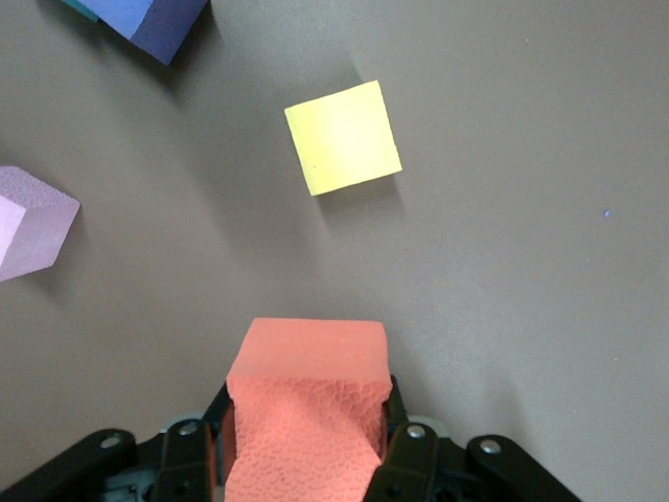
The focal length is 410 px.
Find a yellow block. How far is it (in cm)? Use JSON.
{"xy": [343, 137], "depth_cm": 26.3}
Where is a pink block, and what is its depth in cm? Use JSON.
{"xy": [27, 220], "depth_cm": 28.6}
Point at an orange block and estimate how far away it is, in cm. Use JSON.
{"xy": [306, 404], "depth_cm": 13.2}
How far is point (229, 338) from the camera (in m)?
0.354
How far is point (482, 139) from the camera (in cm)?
31.8
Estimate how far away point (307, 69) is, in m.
0.311
